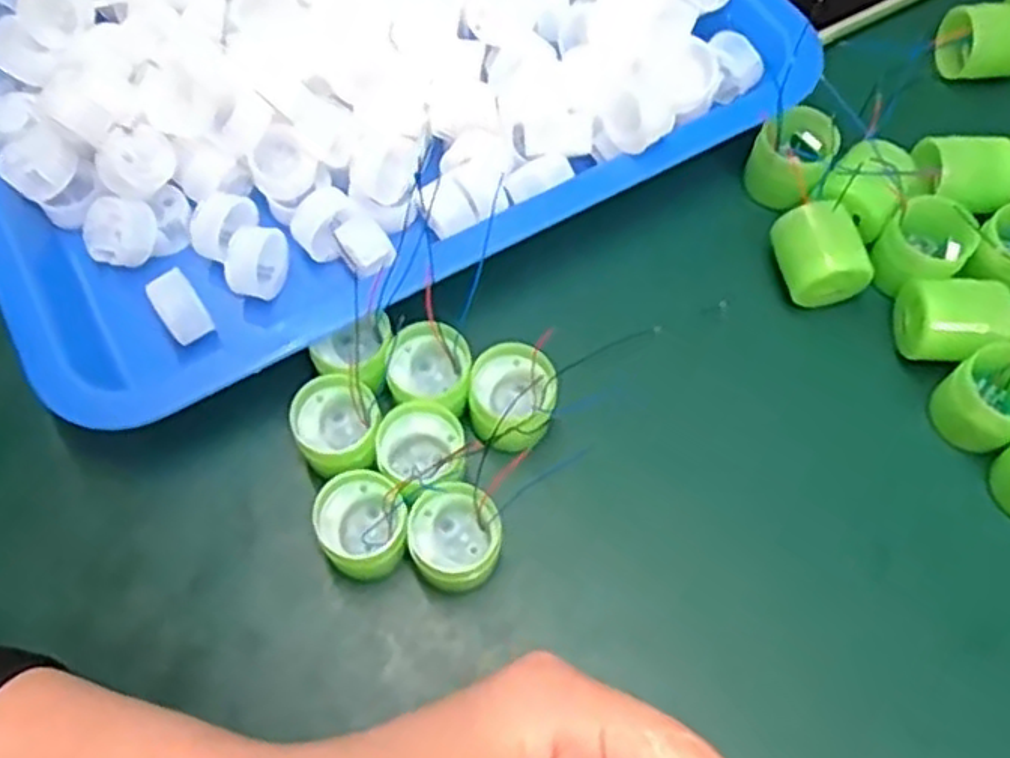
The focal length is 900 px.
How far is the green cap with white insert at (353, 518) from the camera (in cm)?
29.8
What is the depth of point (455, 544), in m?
0.280
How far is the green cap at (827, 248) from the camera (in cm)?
33.4
